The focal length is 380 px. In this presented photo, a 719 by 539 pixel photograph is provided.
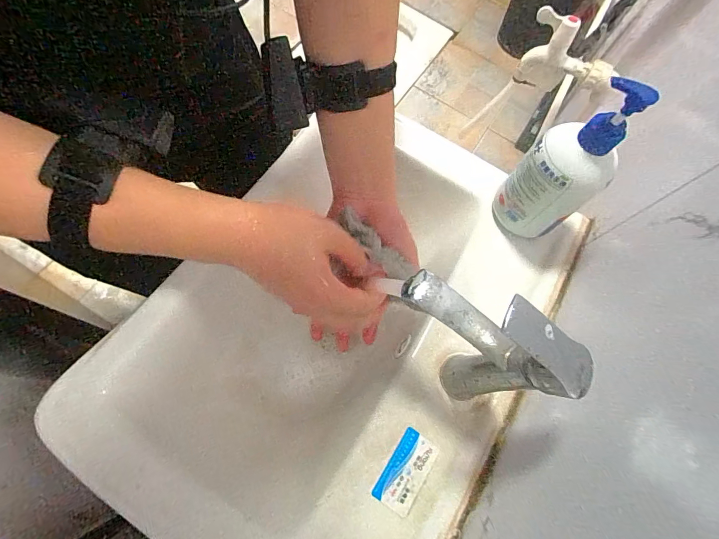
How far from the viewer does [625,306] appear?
1.254 feet

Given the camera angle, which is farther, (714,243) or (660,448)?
(660,448)

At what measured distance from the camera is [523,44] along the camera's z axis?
1.387m

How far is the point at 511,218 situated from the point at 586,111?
0.323 metres

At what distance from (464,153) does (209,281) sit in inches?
13.82

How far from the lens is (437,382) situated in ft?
1.209

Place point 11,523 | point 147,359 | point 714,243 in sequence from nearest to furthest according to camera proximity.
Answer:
point 714,243
point 147,359
point 11,523

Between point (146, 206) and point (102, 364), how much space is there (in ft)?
0.595

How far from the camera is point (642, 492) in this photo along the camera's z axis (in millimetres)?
357

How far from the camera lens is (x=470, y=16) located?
5.028ft

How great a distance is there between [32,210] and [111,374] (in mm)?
159

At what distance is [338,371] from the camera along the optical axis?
1.524 feet

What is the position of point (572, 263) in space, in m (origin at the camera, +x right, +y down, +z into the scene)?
(0.248, -0.007, 0.436)

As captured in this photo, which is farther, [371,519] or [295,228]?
[371,519]

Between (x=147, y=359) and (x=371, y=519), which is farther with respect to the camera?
(x=147, y=359)

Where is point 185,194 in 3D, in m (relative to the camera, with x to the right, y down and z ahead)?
(-0.120, -0.052, 0.260)

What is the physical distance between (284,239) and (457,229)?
0.244 m

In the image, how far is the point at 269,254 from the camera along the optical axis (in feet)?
0.923

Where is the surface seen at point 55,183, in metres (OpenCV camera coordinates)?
(-0.180, -0.051, 0.223)

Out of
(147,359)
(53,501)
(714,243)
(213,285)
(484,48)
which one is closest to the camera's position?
(714,243)

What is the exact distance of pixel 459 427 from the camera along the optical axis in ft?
1.175

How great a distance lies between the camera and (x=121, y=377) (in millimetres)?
338

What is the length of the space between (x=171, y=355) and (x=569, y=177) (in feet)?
1.361
